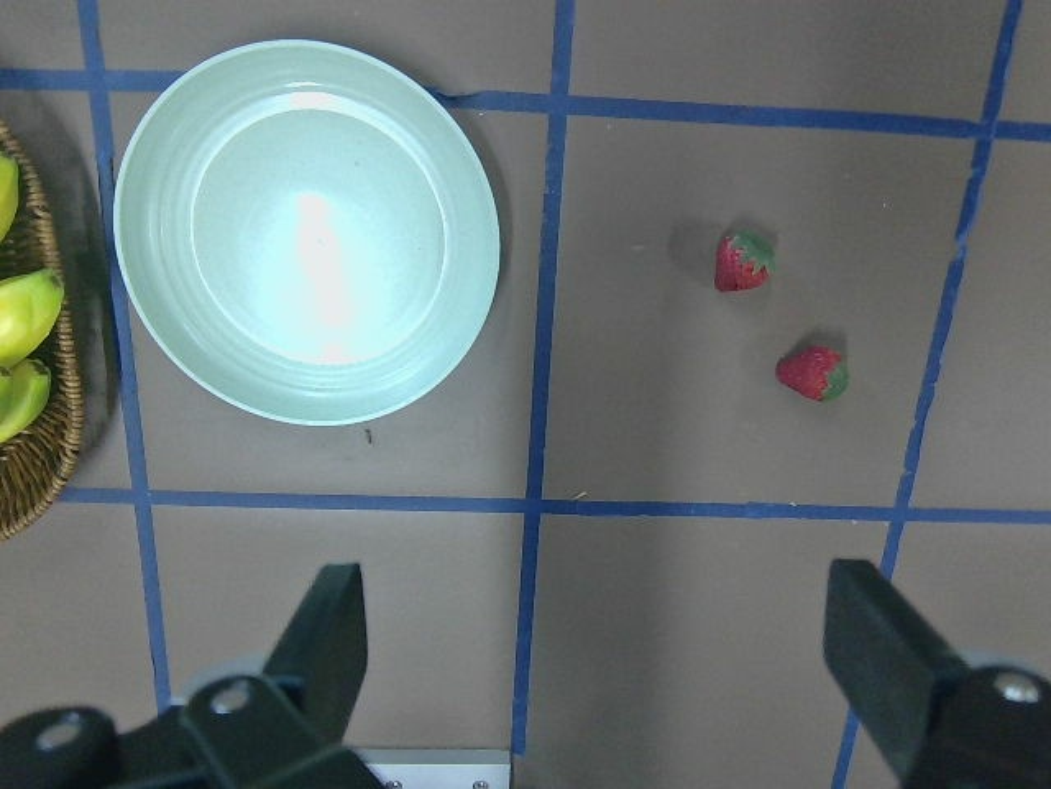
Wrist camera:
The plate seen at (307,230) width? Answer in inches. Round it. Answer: around 8 in
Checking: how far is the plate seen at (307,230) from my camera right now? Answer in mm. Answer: around 413 mm
